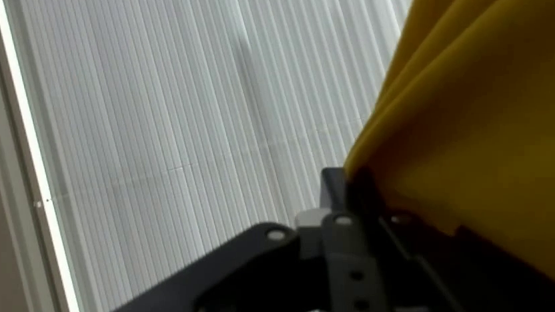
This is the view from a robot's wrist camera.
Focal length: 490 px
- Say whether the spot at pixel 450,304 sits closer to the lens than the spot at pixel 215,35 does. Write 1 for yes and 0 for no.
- 1
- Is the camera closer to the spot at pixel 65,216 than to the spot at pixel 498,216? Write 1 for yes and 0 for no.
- 0
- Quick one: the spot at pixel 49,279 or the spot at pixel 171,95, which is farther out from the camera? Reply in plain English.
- The spot at pixel 49,279 sits farther back.
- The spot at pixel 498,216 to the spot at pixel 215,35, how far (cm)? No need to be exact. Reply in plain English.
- Around 87 centimeters, point to point.
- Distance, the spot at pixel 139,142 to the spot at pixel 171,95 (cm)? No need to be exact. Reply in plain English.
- I get 13 centimeters.
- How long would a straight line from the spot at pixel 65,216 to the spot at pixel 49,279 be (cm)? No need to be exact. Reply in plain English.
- I get 18 centimeters.
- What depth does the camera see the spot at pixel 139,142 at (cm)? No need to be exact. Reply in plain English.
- It's about 105 centimeters away.
